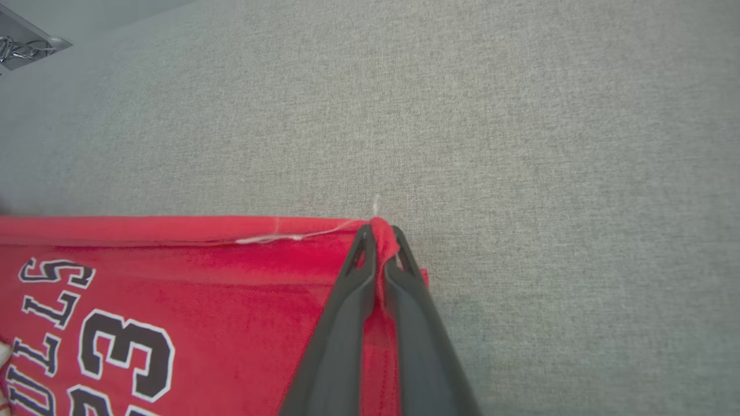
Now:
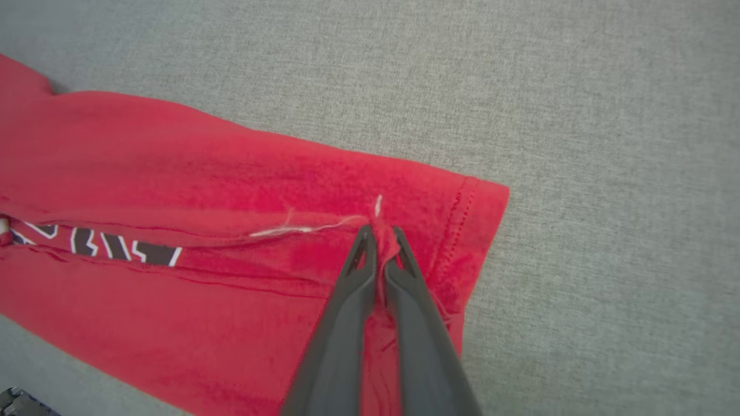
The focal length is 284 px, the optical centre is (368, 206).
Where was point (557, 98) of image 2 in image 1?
[458, 222]
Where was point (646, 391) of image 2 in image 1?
out of view
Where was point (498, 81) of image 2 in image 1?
[404, 214]
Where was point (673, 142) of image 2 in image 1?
[569, 243]
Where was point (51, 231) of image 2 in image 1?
out of view
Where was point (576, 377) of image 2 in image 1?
out of view
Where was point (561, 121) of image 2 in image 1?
[465, 243]
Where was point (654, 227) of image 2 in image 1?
[567, 332]
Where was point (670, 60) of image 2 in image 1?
[553, 161]
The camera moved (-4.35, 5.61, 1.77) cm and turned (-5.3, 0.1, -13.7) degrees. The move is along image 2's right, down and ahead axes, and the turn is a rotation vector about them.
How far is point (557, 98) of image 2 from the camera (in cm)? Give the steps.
Same point in image 1: (458, 222)
Lens distortion: small
With the camera's turn undone = (458, 222) rotated by (5.3, -0.1, 13.7) degrees = (454, 217)
Disparity in y = 217 - 98 = 119 px
Pixels from centre = 217 - 206 = 11 px
Depth = (focal length * move down - pixels from centre * move ahead) / disparity = (284 * 5.61 - 11 * 1.77) / 119 = (1593.24 - 19.47) / 119 = 1573.77 / 119 = 13.2 cm
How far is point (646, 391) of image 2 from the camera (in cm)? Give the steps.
Same point in image 1: out of view, so can't triangulate
Estimated depth ≈ 10.4 cm
